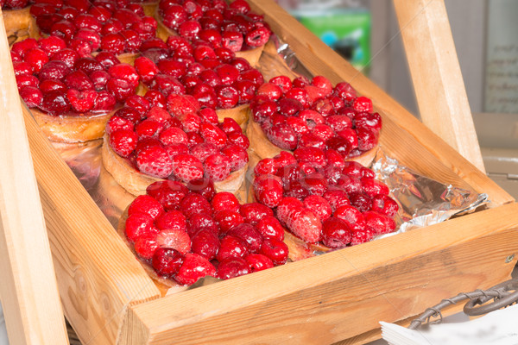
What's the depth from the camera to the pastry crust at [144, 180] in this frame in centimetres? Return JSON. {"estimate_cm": 57.9}
